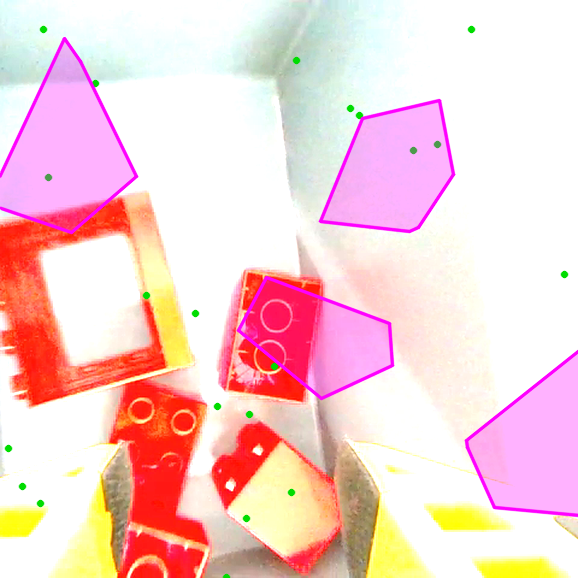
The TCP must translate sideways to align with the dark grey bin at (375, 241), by 4 centimeters right.
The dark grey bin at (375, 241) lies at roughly 14 centimeters from the camera.
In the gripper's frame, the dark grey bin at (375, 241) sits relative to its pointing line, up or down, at 2 centimeters up.
